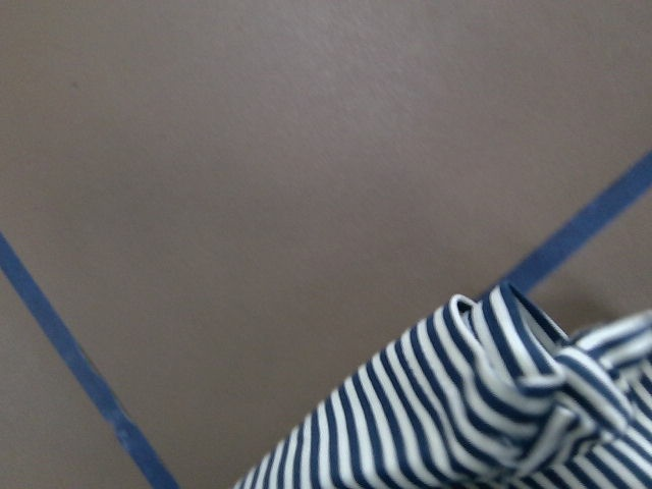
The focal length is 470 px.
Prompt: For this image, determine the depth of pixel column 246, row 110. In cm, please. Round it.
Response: It's 20 centimetres away.

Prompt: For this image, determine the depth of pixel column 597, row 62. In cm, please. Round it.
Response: It's 17 centimetres away.

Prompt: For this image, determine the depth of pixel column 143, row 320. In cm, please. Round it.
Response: It's 20 centimetres away.

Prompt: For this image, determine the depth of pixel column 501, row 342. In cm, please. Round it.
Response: It's 14 centimetres away.

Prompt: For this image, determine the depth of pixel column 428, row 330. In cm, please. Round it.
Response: It's 16 centimetres away.

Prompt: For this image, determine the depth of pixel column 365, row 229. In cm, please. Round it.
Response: It's 18 centimetres away.

